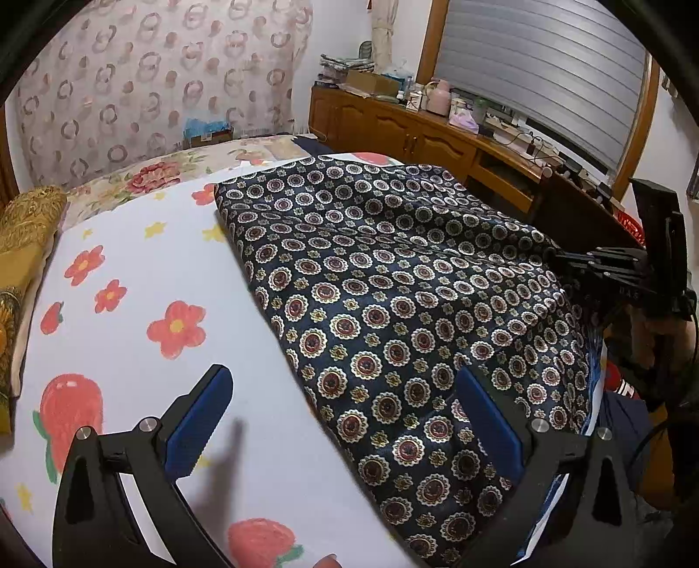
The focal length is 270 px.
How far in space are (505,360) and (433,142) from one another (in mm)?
1275

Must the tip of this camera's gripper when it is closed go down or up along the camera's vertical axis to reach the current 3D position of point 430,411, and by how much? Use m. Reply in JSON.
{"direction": "down", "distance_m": 0.028}

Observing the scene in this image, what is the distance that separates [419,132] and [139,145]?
5.646ft

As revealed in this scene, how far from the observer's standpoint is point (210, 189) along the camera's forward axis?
0.26 m

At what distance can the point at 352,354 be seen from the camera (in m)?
0.14

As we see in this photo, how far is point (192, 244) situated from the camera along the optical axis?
199mm

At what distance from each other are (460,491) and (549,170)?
29.27 inches

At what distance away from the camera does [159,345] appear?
13.4cm

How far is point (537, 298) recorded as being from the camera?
0.19m

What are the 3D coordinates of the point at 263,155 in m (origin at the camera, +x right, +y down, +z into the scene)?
(-0.325, -0.576, 0.994)

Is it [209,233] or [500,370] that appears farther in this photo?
[209,233]

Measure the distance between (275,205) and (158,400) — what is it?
0.18m

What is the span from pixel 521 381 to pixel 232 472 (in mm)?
176

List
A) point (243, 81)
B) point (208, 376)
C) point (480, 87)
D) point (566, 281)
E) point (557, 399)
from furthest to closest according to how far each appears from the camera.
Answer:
point (243, 81) > point (480, 87) > point (566, 281) > point (557, 399) > point (208, 376)

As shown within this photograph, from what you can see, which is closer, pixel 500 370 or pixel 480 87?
pixel 500 370

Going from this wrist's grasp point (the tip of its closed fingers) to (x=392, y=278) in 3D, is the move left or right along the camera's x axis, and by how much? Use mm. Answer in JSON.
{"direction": "right", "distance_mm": 34}

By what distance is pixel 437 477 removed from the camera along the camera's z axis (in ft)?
0.33

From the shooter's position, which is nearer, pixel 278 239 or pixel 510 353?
pixel 510 353

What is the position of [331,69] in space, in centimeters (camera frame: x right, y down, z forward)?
(-6.5, -155.1, 139.9)

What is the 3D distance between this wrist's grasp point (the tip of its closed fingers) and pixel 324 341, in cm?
1.6

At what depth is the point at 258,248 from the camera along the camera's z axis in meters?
0.18

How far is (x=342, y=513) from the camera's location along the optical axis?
0.305ft

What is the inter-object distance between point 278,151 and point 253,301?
109.0cm

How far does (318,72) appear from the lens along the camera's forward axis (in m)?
1.52

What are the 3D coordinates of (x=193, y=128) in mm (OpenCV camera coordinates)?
(-960, -1068, 1321)

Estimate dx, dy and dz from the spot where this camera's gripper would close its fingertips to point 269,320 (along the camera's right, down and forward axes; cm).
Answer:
(-4.4, -1.8, 3.1)

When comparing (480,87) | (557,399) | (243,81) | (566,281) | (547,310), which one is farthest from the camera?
(243,81)
